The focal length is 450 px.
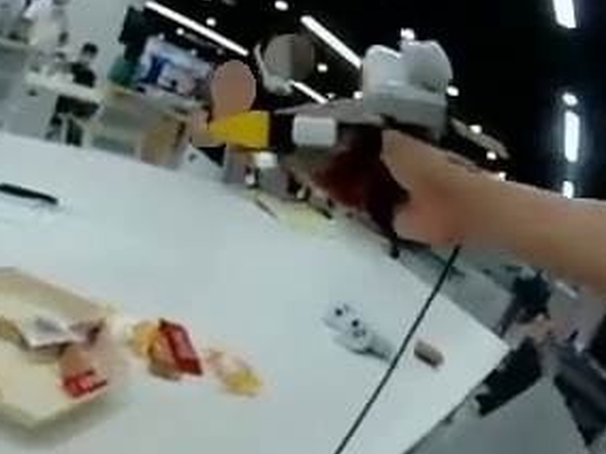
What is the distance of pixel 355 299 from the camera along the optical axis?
1.119 metres

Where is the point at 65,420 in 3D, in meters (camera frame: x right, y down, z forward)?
(-0.186, 0.158, 0.304)

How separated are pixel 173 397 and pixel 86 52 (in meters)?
5.171

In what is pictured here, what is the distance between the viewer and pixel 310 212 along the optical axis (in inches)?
84.89

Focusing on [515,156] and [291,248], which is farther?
[515,156]

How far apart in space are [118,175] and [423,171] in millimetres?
983

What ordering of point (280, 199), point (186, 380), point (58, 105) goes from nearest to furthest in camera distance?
point (186, 380), point (280, 199), point (58, 105)

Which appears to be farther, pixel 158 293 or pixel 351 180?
pixel 158 293

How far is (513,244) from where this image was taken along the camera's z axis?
31.9 cm

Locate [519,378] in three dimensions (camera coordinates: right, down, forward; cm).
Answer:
(172.1, 104.3, 304.0)

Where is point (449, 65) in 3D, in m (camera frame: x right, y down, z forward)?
(0.129, -0.134, 0.351)

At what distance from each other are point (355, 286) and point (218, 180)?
0.837 m

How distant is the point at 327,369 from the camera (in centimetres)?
66.6

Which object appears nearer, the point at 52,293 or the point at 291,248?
the point at 52,293

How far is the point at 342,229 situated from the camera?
86.00 inches

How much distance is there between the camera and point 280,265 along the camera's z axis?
1069mm

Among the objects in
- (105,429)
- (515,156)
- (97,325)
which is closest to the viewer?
(105,429)

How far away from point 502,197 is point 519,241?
0.113ft

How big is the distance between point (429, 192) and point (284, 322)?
468mm

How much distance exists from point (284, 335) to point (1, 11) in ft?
7.759

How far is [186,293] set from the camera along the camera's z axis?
0.661 metres

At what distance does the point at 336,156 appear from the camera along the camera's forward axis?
356 mm

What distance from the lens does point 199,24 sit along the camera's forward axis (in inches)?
210.82
